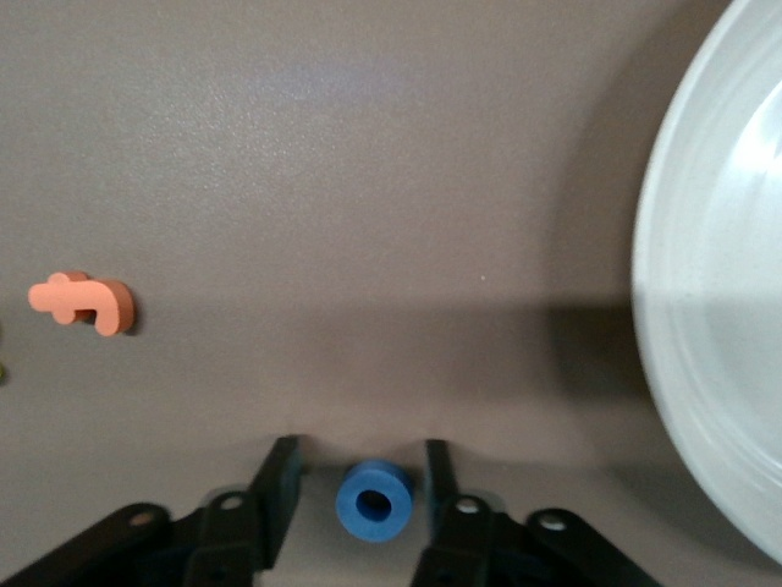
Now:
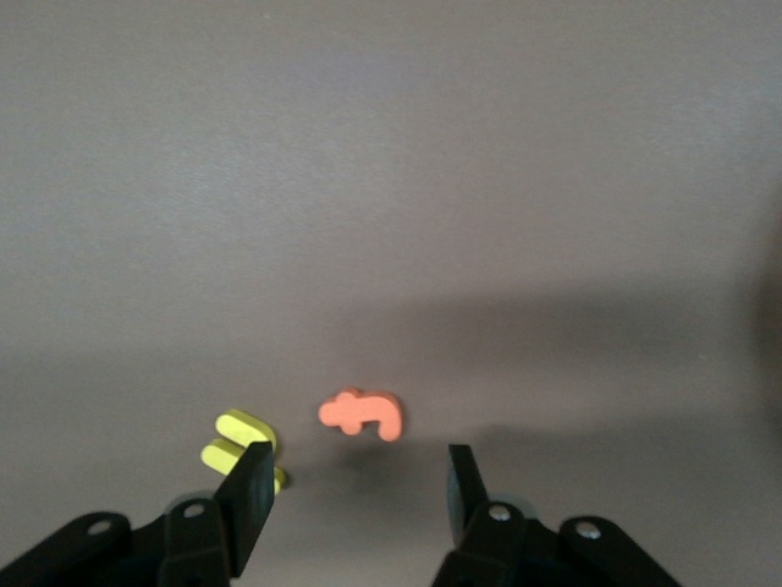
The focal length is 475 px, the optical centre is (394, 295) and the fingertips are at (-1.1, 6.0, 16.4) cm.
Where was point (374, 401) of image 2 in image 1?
[93, 288]
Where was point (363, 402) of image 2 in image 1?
[79, 287]
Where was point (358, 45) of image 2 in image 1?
out of view
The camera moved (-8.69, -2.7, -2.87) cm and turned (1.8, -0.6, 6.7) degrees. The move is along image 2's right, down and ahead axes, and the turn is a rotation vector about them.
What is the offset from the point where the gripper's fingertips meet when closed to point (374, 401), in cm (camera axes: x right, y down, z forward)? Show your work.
In image 1: (93, 288)
Lens distortion: small
With the camera's turn undone = (93, 288) rotated by (-1.8, 0.6, -6.7) degrees = (102, 338)
Shift in x = 102 − 374 = -272 px
Pixels from centre = 102 − 394 = -292 px
Depth = (focal length × move right − pixels from centre × move ahead) ÷ shift = (475 × (-8.69) − (-292) × (-2.87)) ÷ (-272) = (-4127.75 − 838.04) ÷ (-272) = -4965.79 ÷ (-272) = 18.3 cm
Right of the camera = (x − centre x) × depth ÷ focal length = (374 − 394) × 18.3 ÷ 475 = -0.8 cm
Down from the camera = (y − centre y) × depth ÷ focal length = (401 − 295) × 18.3 ÷ 475 = 4.1 cm
Offset = (right, down, depth) − fingertips = (-0.8, 4.1, 18.3) − (-1.1, 6.0, 16.4) = (0.3, -1.9, 1.9) cm
Between the fingers? no
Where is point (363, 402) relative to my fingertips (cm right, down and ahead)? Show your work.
In image 1: (79, 287)
Lens distortion: small
With the camera's turn undone = (79, 287) rotated by (-1.8, 0.6, -6.7) degrees = (88, 338)
Shift in x = 88 − 363 = -275 px
Pixels from centre = 88 − 394 = -306 px
Depth = (focal length × move right − pixels from centre × move ahead) ÷ shift = (475 × (-8.69) − (-306) × (-2.87)) ÷ (-275) = (-4127.75 − 878.22) ÷ (-275) = -5005.97 ÷ (-275) = 18.2 cm
Right of the camera = (x − centre x) × depth ÷ focal length = (363 − 394) × 18.2 ÷ 475 = -1.2 cm
Down from the camera = (y − centre y) × depth ÷ focal length = (402 − 295) × 18.2 ÷ 475 = 4.1 cm
Offset = (right, down, depth) − fingertips = (-1.2, 4.1, 18.2) − (-1.1, 6.0, 16.4) = (-0.1, -1.9, 1.8) cm
Between the fingers? no
